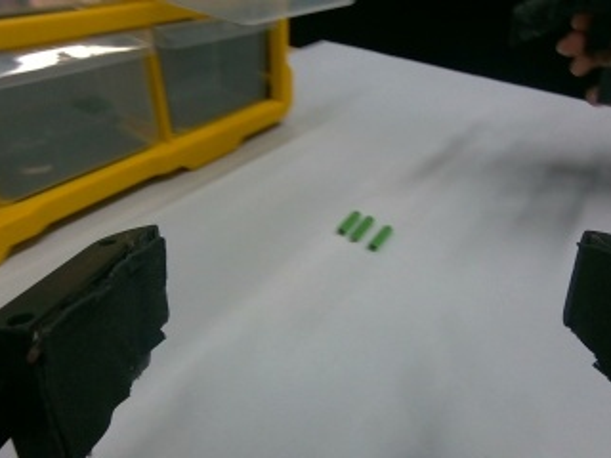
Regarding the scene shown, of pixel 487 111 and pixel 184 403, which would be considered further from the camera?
pixel 487 111

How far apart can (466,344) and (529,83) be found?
469 mm

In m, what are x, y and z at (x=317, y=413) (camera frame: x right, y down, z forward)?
(0.005, 0.079, 0.178)

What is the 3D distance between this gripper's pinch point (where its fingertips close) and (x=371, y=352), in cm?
10.7

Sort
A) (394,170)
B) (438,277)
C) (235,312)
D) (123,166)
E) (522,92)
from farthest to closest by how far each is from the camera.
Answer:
(522,92) → (394,170) → (123,166) → (438,277) → (235,312)

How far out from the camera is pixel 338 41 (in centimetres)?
66.1

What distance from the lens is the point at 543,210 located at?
306 millimetres

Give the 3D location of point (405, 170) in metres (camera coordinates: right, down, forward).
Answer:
(0.085, -0.049, 0.345)

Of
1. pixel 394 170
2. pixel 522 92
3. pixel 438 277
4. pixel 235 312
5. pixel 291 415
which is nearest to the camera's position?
pixel 291 415

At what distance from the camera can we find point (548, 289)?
24.0cm

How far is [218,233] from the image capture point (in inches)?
10.70

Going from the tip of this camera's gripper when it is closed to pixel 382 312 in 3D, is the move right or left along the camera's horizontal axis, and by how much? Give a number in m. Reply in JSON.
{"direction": "right", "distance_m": 0.026}

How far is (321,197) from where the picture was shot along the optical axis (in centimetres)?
31.0

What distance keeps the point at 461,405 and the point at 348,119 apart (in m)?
0.311

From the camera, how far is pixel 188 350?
20.1cm

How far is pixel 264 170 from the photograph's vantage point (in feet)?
1.106

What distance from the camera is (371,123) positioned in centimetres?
42.1

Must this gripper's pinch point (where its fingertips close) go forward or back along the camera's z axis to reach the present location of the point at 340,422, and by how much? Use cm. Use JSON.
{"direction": "forward", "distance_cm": 6.3}

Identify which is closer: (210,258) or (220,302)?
(220,302)

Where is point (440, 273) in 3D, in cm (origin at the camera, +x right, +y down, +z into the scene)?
(8.2, 2.7, 24.8)

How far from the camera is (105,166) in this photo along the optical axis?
286mm

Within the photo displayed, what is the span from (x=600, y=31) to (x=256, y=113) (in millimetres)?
266

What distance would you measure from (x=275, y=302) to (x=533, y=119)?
1.250 ft

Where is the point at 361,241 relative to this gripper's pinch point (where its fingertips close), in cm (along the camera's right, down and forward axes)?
(2.1, 0.2, 15.8)

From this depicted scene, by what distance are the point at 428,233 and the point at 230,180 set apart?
0.509 feet

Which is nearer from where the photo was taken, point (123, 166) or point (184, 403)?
point (184, 403)

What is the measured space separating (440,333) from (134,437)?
0.149 metres
